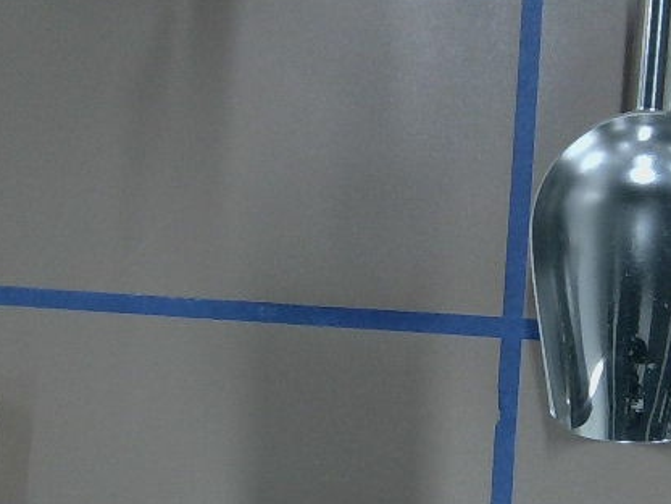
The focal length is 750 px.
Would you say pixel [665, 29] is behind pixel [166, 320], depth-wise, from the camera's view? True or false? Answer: false
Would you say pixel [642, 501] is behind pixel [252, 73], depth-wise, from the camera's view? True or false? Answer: false
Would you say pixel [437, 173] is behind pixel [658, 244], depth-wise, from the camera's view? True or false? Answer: true
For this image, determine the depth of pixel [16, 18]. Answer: 41.3 cm
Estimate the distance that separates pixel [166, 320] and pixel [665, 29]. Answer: 26.6 cm
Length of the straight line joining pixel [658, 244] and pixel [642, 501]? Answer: 12.2 cm
